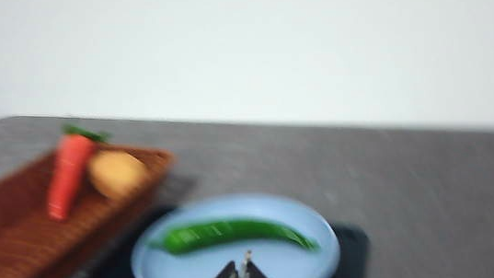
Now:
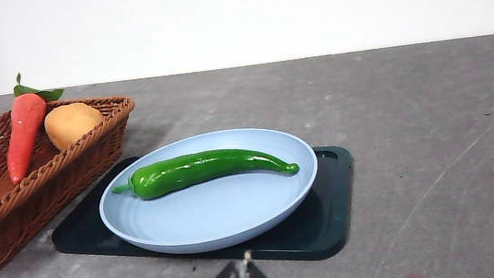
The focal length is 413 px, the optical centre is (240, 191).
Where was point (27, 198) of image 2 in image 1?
[70, 245]
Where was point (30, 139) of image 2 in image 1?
[77, 181]
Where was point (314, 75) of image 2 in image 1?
[340, 145]
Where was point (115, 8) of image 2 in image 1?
[163, 58]
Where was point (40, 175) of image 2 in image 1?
[86, 225]
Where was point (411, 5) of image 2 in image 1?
[439, 92]
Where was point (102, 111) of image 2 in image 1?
[146, 164]
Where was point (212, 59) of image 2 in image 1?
[245, 113]
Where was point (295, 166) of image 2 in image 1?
[315, 243]
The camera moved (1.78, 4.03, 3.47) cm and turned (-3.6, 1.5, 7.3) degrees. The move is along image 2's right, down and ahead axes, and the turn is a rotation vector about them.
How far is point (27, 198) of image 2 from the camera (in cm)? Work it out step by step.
In image 1: (70, 245)
Lens distortion: small
Without the rotation = (70, 245) rotated by (3.6, -1.5, -7.3) degrees = (65, 241)
Parallax in y = 241 - 198 = 43 px
Pixels from centre = 241 - 191 = 50 px
Depth = (focal length * move down - pixels from centre * move ahead) / parallax = (413 * 4.03 - 50 * 3.47) / 43 = (1664.39 - 173.5) / 43 = 1490.89 / 43 = 34.7 cm
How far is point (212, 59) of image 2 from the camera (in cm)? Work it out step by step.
In image 1: (245, 113)
Lens distortion: small
Without the rotation = (245, 113) rotated by (3.6, -1.5, -7.3) degrees = (222, 86)
Parallax in y = 86 - 59 = 27 px
Pixels from centre = 86 - 191 = -105 px
Depth = (focal length * move down - pixels from centre * move ahead) / parallax = (413 * 4.03 - (-105) * 3.47) / 27 = (1664.39 - (-364.35)) / 27 = 2028.74 / 27 = 75.1 cm
